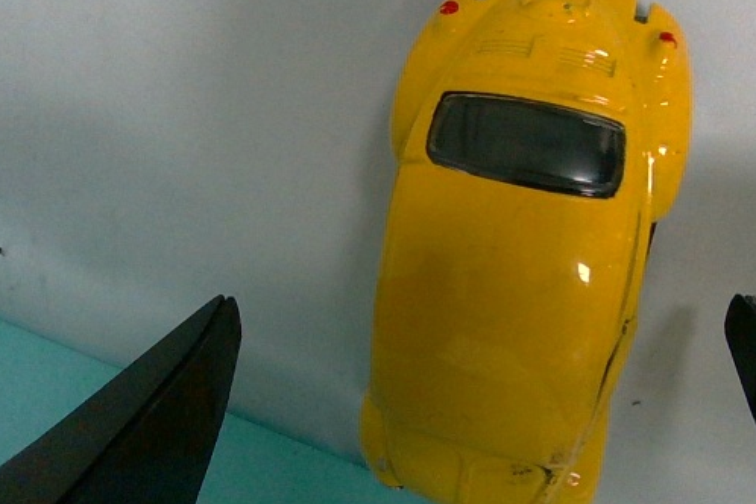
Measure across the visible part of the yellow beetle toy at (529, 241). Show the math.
Actual size ≈ 3.7 cm
Opposite edges: (388, 216), (646, 263)
Size in pixels = √((646 − 388)² + (263 − 216)²) = 262 px
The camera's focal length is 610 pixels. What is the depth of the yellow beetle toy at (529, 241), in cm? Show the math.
Depth = focal length × actual size / size in pixels = 610 × 3.7 / 262 = 8.6 cm
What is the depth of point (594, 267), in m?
0.078
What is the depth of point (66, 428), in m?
0.068
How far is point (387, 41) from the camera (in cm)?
11.8
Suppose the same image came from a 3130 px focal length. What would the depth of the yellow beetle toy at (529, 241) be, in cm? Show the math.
Depth = focal length × actual size / size in pixels = 3130 × 3.7 / 262 = 44.2 cm
